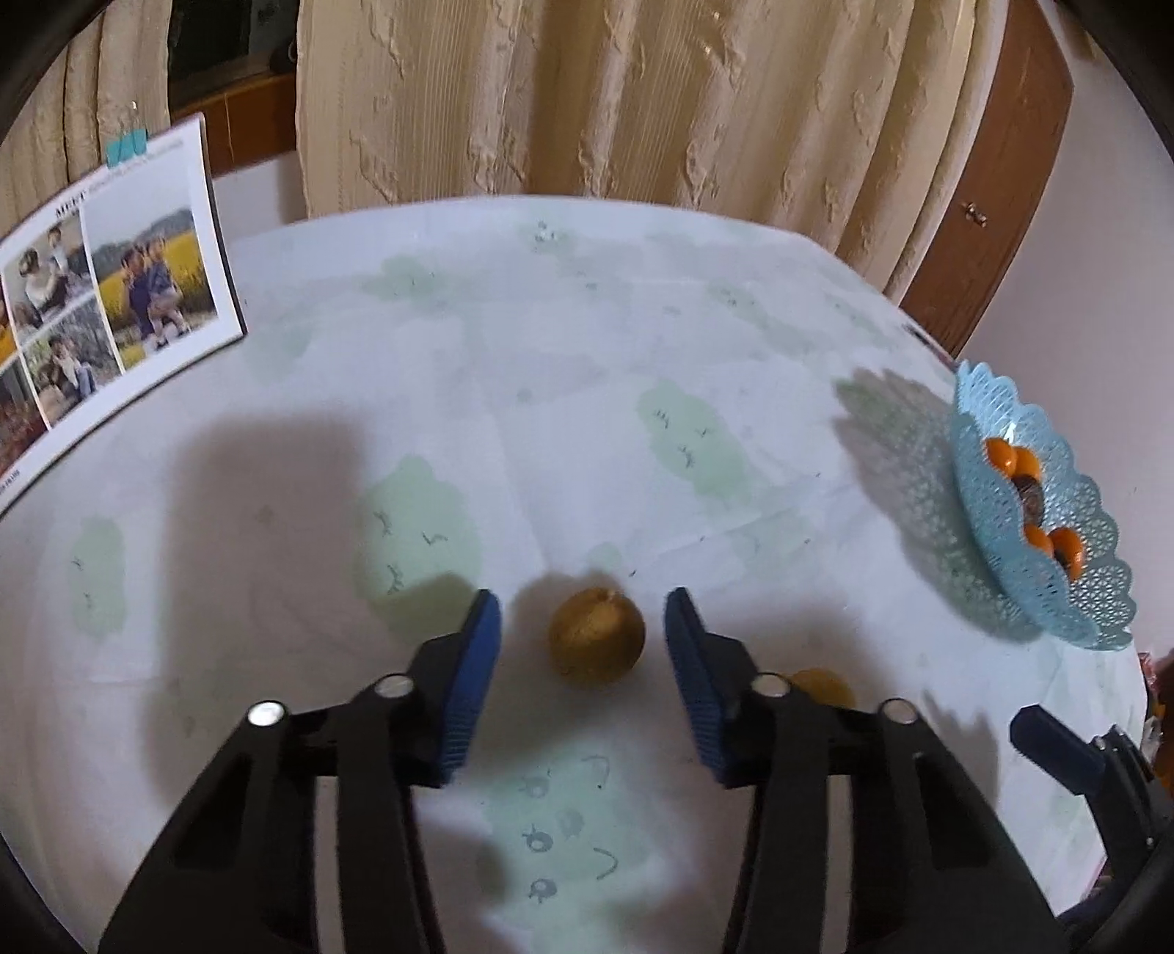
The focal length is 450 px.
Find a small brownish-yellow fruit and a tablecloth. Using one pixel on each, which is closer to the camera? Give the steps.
Small brownish-yellow fruit: at (596, 635), depth ≈ 11.4 cm
Tablecloth: at (558, 382), depth ≈ 20.1 cm
Depths: 11.4 < 20.1
Closer to the camera: small brownish-yellow fruit
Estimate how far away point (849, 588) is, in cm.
15.5
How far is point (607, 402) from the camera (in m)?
0.20
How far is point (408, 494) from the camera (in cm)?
15.3
